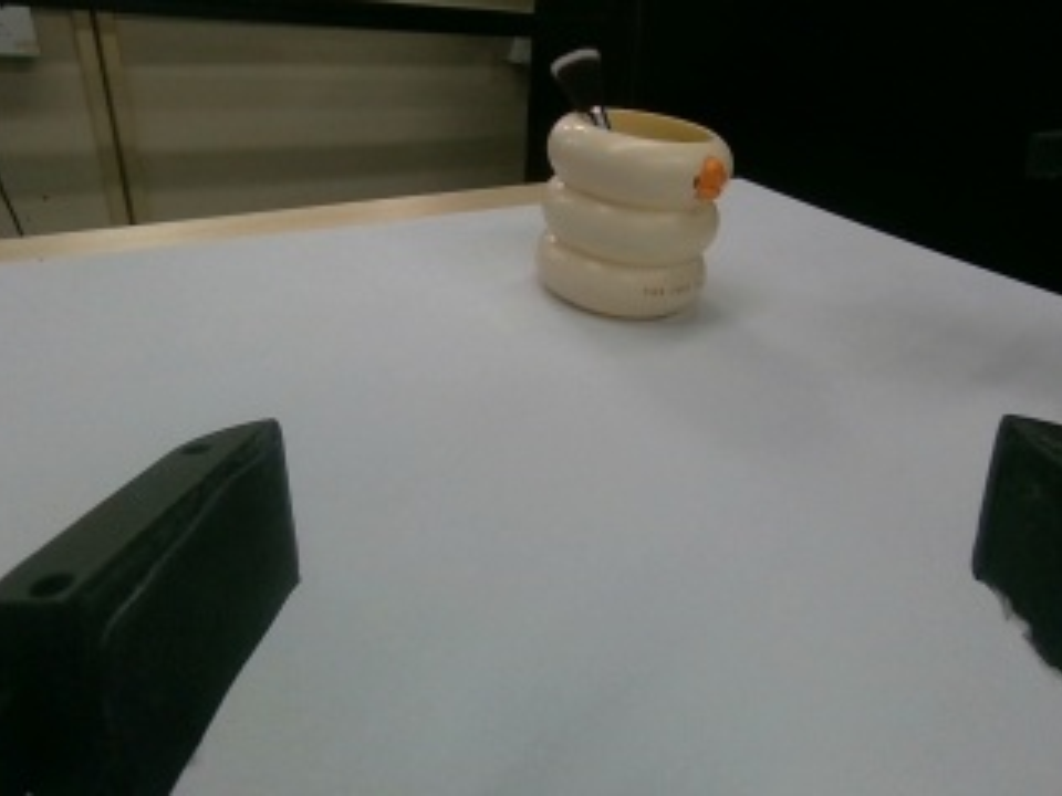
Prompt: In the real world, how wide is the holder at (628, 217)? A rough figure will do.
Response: around 10 cm

